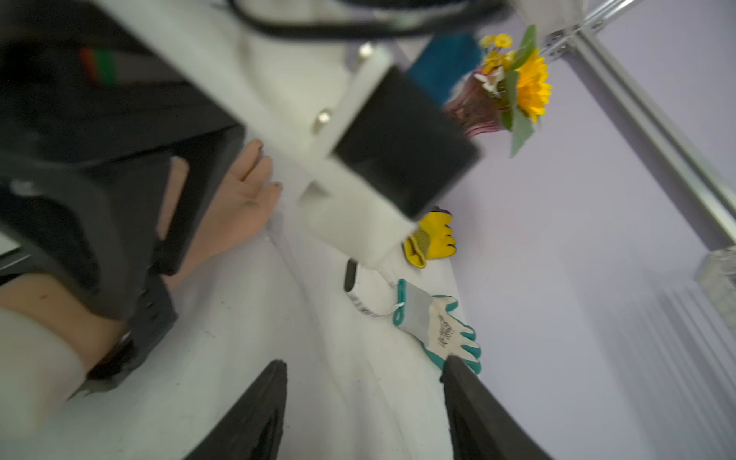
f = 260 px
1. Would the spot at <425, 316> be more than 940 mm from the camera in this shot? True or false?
False.
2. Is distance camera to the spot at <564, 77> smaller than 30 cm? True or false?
False.
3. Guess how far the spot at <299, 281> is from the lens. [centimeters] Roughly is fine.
About 27 cm.
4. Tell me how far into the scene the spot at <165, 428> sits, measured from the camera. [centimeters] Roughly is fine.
About 16 cm.
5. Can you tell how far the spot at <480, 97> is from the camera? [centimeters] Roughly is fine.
About 35 cm.
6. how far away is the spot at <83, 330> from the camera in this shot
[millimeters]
About 97 mm.
